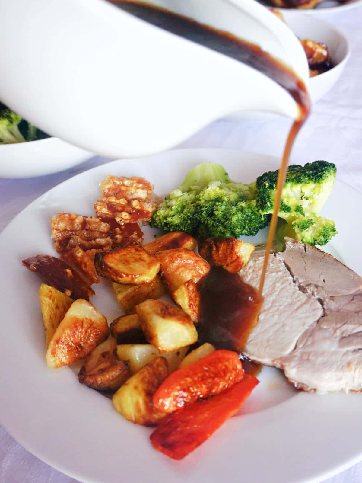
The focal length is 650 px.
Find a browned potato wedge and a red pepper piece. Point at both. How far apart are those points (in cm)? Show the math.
Browned potato wedge: pixel (149, 355), depth ~ 38.4 cm
Red pepper piece: pixel (199, 420), depth ~ 35.3 cm
Offset in the image plane ~ 4.1 cm
Depth offset = 38.4 - 35.3 = 3.1 cm
Straight-line distance = sqrt(offset in the image plane**2 + depth offset**2) = sqrt(4.1**2 + 3.1**2) = 5.1 cm
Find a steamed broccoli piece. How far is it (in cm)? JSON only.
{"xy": [211, 205], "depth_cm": 47.2}
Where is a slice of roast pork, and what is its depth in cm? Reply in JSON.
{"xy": [277, 311], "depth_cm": 41.4}
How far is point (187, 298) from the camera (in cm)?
40.8
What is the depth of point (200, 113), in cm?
33.0
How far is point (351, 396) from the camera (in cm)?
36.8
